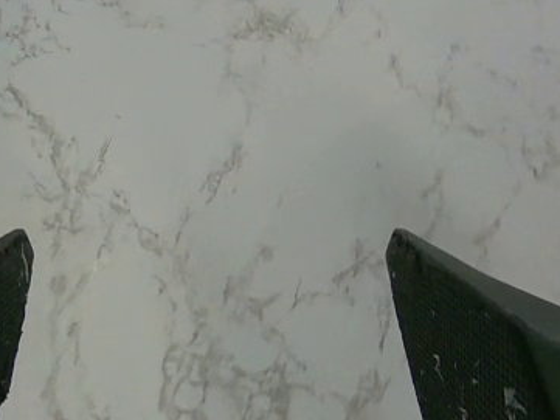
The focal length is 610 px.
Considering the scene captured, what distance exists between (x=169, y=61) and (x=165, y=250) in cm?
12.4

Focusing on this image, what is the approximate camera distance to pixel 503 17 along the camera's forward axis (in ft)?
1.038

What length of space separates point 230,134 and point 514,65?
15.3cm

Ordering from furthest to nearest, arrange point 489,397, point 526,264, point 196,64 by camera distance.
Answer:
point 196,64 > point 526,264 > point 489,397

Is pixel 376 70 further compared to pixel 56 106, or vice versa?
pixel 56 106

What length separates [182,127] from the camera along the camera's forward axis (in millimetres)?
361

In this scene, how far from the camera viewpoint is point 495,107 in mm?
305

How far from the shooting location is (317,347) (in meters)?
0.301

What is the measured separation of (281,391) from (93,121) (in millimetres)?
207

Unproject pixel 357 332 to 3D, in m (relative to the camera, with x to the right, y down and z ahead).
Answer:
(0.036, 0.057, 0.298)

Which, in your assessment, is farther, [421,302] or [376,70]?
[376,70]

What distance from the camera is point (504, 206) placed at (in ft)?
0.957

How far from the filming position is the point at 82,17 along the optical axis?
415 millimetres

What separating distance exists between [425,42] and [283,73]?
0.080 metres

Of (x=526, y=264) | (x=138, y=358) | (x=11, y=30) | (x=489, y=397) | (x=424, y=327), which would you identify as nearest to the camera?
(x=489, y=397)

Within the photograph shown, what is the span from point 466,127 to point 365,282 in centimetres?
9.1

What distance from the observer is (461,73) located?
1.033 ft

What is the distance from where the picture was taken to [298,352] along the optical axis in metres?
0.304

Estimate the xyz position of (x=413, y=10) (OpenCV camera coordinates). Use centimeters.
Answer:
(7.3, -11.0, 33.3)

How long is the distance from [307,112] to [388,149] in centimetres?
5.0

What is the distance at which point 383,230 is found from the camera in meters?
0.306

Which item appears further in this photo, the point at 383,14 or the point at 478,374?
the point at 383,14

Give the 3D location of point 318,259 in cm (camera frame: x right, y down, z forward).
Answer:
(1.9, 2.4, 31.3)
